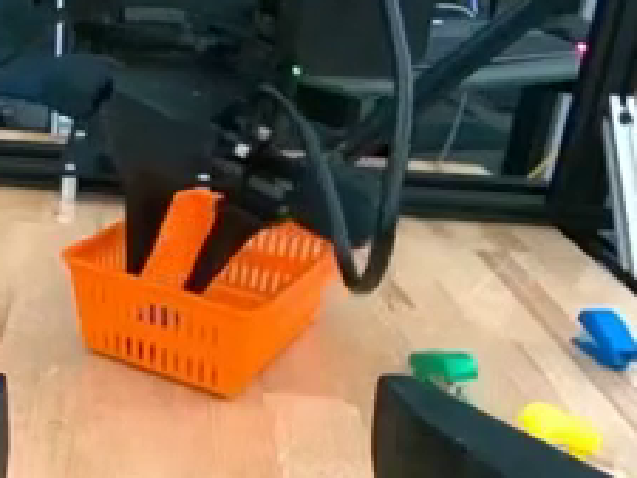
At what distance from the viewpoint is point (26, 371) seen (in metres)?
0.46

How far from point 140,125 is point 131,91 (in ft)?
0.06

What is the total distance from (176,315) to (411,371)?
0.15 meters

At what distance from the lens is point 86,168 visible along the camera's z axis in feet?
2.46

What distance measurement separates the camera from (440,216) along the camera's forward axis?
32.49 inches

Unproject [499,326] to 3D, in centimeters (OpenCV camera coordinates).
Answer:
(10.9, 5.6, 62.2)

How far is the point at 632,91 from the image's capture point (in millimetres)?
801

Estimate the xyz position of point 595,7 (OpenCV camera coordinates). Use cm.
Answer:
(21.1, -18.3, 79.7)

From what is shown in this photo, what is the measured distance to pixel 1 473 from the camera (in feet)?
0.31

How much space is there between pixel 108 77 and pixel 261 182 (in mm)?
89

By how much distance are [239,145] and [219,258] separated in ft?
0.29

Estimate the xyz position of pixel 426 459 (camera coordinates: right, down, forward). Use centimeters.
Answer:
(1.0, 2.2, 9.6)

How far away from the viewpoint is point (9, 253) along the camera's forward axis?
604 mm

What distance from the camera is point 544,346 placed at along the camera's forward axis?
1.985 ft

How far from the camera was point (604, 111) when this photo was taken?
2.646ft

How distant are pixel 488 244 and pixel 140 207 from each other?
1.231 feet

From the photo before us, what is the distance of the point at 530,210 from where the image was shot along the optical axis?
0.84 metres

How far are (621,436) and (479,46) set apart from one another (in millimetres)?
403
